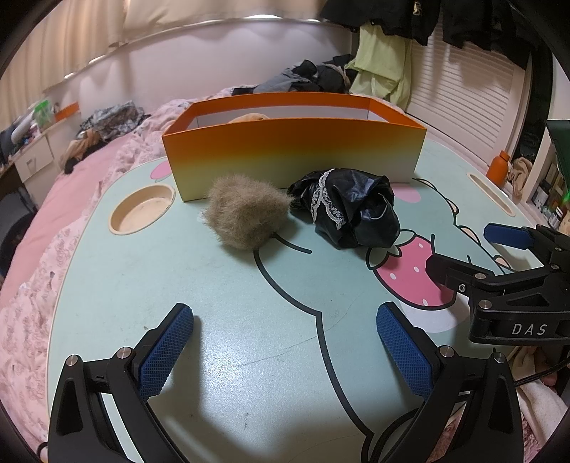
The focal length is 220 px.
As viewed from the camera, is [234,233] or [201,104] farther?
[201,104]

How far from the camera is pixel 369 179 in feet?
0.399

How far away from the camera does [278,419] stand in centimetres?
8.4

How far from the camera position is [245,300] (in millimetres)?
129

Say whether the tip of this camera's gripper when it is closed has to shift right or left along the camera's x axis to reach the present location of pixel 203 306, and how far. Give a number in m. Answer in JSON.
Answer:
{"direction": "left", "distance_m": 0.049}

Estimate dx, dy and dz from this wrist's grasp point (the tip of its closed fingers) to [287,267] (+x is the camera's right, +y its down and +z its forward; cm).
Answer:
(0.2, -2.2, 1.4)

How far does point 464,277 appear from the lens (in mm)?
97

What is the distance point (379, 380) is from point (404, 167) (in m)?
0.195

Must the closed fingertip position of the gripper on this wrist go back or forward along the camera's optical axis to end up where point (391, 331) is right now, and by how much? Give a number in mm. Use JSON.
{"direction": "back", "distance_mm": 37}

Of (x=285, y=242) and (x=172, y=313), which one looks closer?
(x=172, y=313)

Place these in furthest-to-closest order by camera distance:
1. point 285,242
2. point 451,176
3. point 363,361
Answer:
1. point 451,176
2. point 285,242
3. point 363,361

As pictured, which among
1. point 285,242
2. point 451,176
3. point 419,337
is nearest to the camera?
point 419,337

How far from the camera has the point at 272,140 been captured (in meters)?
0.152

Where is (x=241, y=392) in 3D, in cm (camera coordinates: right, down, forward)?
(-2.2, 7.3, 9.3)

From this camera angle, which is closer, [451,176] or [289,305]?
[289,305]

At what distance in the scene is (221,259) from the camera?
14.8cm

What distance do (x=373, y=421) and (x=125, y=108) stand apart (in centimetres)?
140.5

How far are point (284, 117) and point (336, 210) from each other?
0.176m

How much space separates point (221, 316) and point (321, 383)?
67mm

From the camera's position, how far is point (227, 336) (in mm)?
113

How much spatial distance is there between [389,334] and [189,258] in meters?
0.136

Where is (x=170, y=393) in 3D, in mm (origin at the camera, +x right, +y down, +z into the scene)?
(-62, 79, 88)

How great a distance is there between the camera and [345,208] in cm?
12.8

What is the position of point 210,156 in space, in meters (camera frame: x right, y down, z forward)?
(-0.057, -0.070, 0.154)

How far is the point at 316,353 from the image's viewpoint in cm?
10.7

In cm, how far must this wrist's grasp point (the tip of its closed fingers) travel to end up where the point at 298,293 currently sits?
1.1

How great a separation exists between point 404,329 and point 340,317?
0.144ft
